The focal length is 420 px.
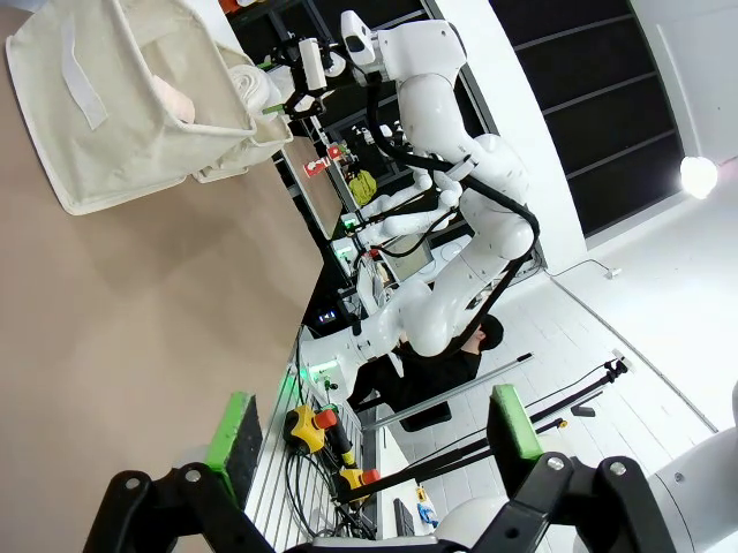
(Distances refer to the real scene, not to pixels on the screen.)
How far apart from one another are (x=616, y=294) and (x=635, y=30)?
326.4 centimetres

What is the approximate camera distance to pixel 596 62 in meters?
3.812

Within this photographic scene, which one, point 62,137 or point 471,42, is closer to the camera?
point 62,137

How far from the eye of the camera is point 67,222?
0.976 feet

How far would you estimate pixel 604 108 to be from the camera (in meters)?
3.985

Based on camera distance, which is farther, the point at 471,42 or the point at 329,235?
the point at 471,42

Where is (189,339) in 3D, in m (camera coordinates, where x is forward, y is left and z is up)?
(0.423, 0.192, -0.061)

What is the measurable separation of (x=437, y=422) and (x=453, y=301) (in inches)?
79.99

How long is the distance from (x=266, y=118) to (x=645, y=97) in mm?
5073

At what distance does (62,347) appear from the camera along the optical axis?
0.816 feet

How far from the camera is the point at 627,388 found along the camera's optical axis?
2.637 meters

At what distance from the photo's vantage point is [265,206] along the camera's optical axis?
34.32 inches

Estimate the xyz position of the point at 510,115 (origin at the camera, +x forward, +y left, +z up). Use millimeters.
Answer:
(4042, -1526, 1783)

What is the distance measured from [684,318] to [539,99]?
271.4 cm

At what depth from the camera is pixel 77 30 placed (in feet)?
0.817

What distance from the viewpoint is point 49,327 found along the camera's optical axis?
242mm

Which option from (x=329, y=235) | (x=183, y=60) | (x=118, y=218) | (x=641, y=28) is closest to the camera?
(x=118, y=218)
